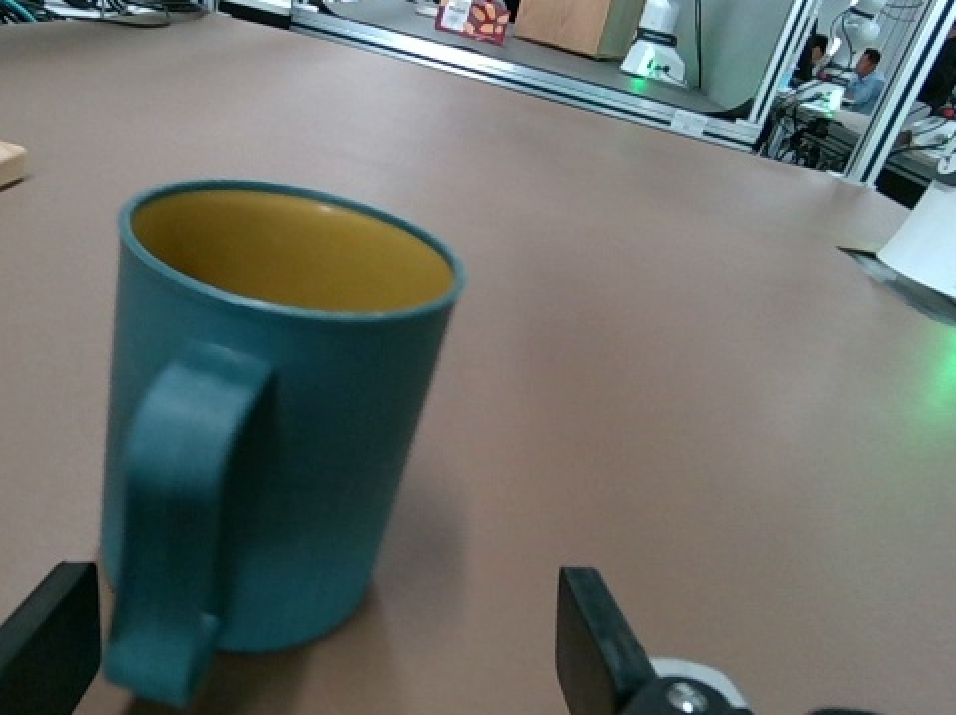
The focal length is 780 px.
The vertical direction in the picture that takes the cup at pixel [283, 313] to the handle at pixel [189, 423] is down.
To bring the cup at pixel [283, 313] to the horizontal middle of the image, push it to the right.
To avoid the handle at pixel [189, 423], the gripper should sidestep right.
